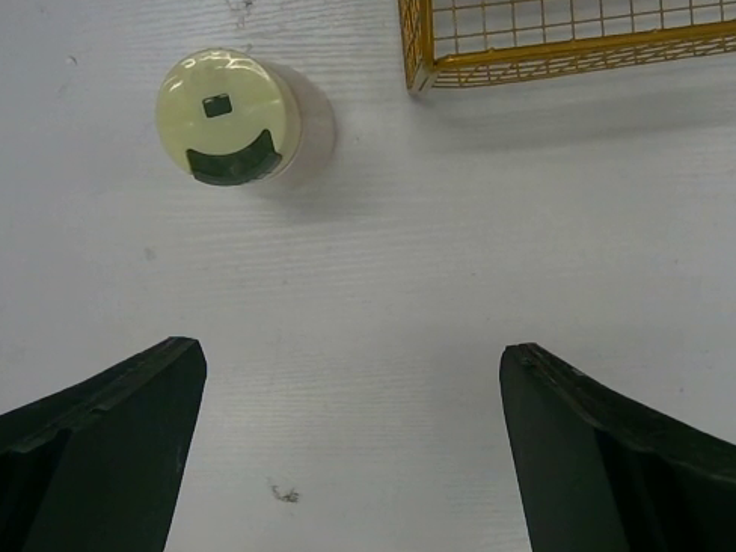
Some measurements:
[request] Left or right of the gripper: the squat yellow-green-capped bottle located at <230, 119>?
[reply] The side of the gripper that the squat yellow-green-capped bottle located at <230, 119> is on is the left.
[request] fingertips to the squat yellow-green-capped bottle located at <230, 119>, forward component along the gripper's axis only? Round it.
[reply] Projected onto the approach axis, the distance from the fingertips to the squat yellow-green-capped bottle located at <230, 119> comes to 0.09 meters.
